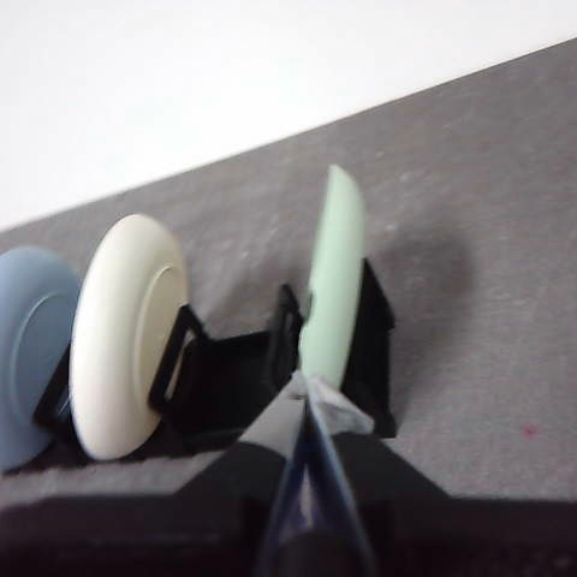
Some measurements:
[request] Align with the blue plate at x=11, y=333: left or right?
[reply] Left.
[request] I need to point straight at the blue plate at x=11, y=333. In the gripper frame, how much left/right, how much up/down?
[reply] 229 mm left; 114 mm down.
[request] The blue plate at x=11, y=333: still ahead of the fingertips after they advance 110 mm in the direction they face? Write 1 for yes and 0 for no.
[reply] 1
